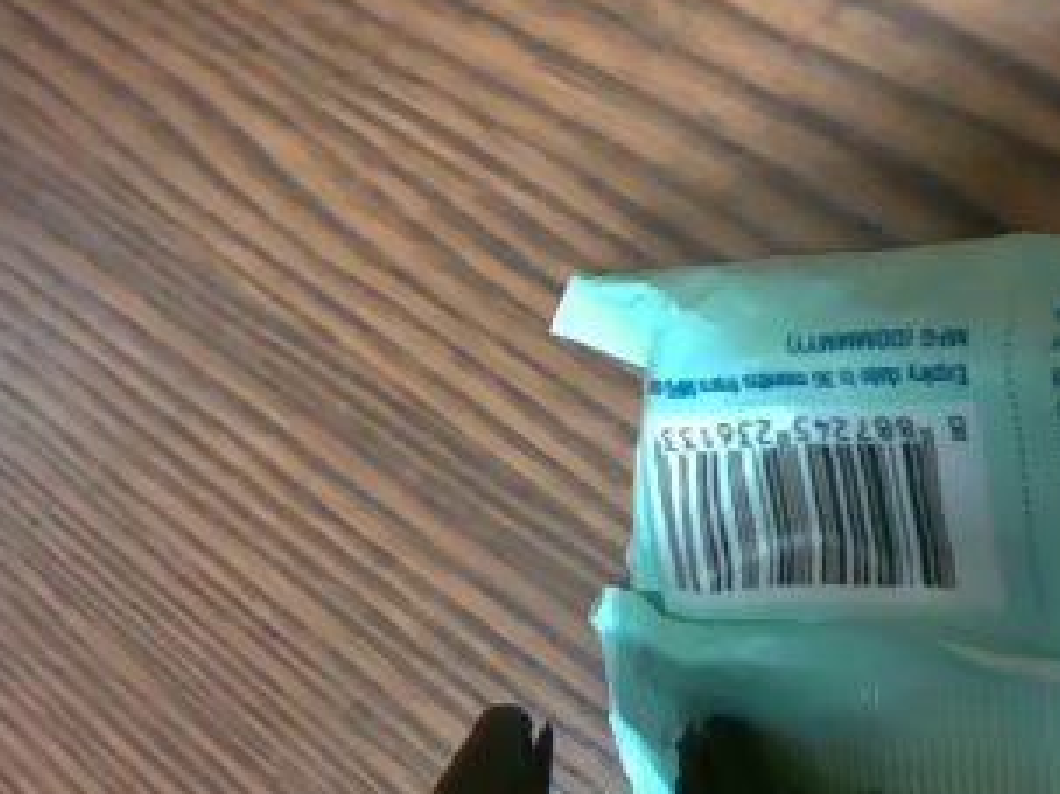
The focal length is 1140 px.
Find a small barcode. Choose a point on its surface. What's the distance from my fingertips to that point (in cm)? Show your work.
Where the fingertips would meet: at (644, 772), depth ≈ 9.5 cm
Small barcode: at (785, 515), depth ≈ 9.2 cm
Forward = object depth - fingertip depth = 9.2 - 9.5 = -0.3 cm
Right of the fingertips ≈ 1.1 cm
Down from the fingertips ≈ -2.2 cm
Total distance = √(forward² + right² + down²) = √((-0.3)² + 1.1² + (-2.2)²) = 2.5 cm
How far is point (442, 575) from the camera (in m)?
0.124
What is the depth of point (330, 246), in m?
0.128
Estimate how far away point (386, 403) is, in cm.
12.6
